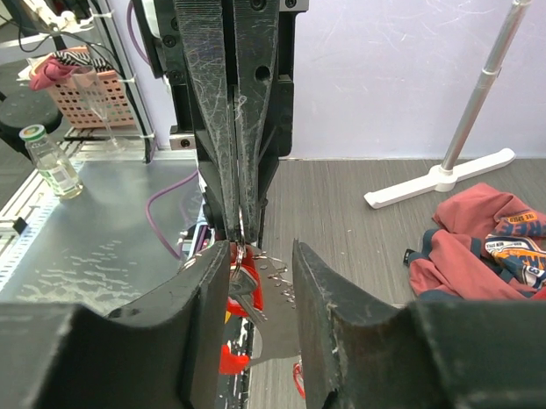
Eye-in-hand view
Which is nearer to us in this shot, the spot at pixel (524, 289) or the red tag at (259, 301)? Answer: The red tag at (259, 301).
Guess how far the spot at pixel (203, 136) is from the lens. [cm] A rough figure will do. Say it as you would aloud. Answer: Twenty centimetres.
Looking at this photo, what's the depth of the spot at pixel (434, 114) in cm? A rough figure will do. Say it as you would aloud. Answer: Seventy-nine centimetres.
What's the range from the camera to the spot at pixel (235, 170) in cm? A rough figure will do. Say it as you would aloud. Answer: Sixteen centimetres.
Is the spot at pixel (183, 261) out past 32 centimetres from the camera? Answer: Yes.
